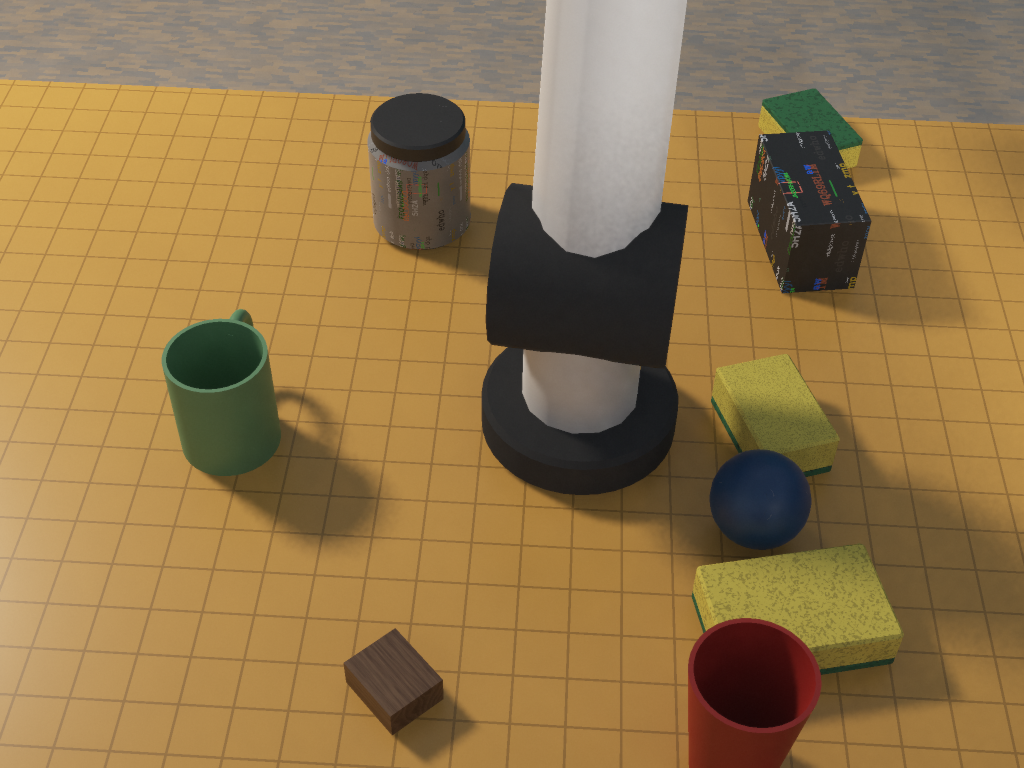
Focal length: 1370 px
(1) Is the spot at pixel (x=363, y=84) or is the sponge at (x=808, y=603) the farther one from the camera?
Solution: The spot at pixel (x=363, y=84)
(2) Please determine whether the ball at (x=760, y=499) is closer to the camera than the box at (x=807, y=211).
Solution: Yes
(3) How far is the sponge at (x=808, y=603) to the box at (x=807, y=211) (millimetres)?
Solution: 343 millimeters
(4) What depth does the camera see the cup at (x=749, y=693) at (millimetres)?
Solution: 803 millimeters
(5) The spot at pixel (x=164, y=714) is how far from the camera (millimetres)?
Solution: 832 millimeters
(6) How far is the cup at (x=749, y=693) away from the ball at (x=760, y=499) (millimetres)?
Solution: 133 millimeters
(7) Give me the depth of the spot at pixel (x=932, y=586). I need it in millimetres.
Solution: 905 millimeters
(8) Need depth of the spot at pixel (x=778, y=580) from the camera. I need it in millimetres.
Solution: 868 millimeters
